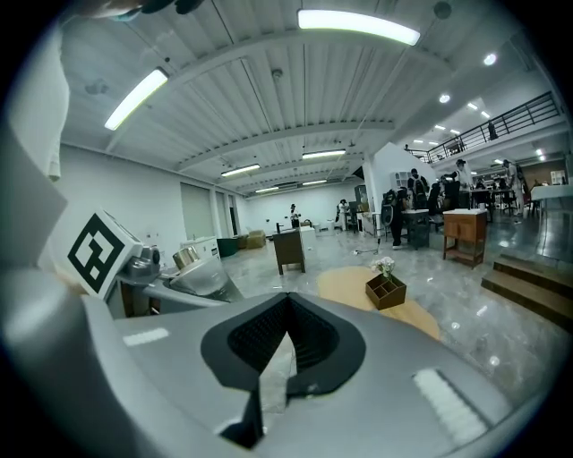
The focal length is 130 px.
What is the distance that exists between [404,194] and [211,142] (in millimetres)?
4283

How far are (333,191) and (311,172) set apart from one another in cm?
118.2

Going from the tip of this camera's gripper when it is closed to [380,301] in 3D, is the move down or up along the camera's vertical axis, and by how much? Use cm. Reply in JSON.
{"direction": "down", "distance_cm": 32.5}

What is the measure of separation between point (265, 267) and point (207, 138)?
301.2cm

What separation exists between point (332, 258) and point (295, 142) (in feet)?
9.618

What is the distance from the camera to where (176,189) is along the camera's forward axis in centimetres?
305.3

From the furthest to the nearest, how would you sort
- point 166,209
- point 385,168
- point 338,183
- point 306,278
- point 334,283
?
point 338,183, point 385,168, point 166,209, point 306,278, point 334,283

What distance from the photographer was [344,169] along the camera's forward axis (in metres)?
4.910

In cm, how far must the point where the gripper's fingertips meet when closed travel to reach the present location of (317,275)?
218.3

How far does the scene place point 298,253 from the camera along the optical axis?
2231 mm

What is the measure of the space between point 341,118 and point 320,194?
10.309 ft

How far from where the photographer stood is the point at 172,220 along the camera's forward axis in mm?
2845

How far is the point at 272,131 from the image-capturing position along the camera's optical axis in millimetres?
2444

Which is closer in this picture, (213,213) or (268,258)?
(268,258)

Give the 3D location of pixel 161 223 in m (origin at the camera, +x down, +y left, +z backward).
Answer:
(-0.093, 2.993, -2.515)

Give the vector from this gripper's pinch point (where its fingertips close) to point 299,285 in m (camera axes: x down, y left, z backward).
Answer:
(0.797, -0.175, -1.749)

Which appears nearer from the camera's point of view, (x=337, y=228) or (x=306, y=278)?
(x=306, y=278)

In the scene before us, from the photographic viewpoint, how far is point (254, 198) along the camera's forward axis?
5530mm

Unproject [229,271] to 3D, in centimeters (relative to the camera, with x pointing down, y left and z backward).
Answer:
(102.5, 134.1, -289.1)

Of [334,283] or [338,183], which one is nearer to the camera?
[334,283]

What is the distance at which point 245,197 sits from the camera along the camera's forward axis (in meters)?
5.449

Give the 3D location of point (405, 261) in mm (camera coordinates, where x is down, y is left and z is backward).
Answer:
(572, -1938, -1785)

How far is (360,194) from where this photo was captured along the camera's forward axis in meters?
5.204

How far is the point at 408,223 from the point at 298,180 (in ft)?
12.654

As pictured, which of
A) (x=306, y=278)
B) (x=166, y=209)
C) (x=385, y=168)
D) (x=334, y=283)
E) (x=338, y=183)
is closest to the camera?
(x=334, y=283)

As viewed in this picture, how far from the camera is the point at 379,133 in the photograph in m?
2.660

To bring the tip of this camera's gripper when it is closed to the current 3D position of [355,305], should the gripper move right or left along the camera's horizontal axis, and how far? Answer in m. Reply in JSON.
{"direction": "right", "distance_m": 0.389}
